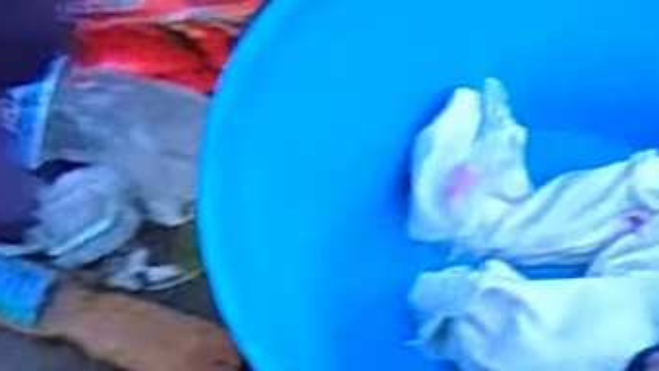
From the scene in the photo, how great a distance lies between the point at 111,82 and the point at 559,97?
11.15 inches

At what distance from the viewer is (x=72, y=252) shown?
2.347 ft

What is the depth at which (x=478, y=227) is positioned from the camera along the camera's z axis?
697 mm

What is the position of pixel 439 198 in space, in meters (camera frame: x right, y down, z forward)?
(0.069, 0.008, 0.705)

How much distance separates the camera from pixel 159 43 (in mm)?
764

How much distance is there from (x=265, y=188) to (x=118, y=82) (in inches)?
6.66

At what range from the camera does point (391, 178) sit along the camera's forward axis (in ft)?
2.329

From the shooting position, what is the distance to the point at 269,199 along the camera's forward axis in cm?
61.3

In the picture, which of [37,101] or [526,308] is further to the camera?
[37,101]

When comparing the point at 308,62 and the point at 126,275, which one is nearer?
the point at 308,62

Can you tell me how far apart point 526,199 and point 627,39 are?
11.9 centimetres

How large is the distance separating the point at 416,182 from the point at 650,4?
0.183 metres

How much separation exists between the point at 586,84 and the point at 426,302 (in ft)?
0.597

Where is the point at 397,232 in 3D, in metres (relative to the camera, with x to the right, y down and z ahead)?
(0.043, 0.030, 0.716)

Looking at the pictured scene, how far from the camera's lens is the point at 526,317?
0.622 meters

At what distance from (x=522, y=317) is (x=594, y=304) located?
4.1 cm

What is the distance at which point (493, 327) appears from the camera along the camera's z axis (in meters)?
0.630

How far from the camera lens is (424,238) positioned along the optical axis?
0.715m

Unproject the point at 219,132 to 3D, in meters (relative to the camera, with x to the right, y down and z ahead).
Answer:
(-0.053, -0.026, 0.569)

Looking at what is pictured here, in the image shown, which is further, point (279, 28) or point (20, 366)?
point (20, 366)

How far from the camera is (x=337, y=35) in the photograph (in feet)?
2.119
